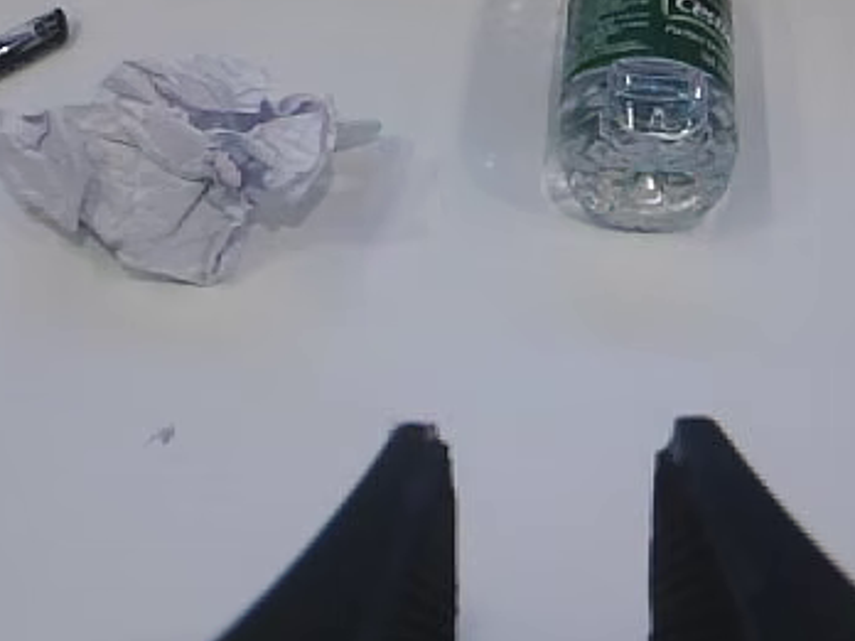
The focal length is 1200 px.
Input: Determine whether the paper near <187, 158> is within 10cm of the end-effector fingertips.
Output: No.
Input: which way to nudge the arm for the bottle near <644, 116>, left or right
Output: right
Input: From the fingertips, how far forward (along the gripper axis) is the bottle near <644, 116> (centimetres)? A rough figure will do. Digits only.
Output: 26
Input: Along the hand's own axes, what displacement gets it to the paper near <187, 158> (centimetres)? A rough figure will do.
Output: 11 to the left / 7 down / 24 forward
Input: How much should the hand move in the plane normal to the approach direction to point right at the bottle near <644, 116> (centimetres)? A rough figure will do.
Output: 4 to the right / 6 down
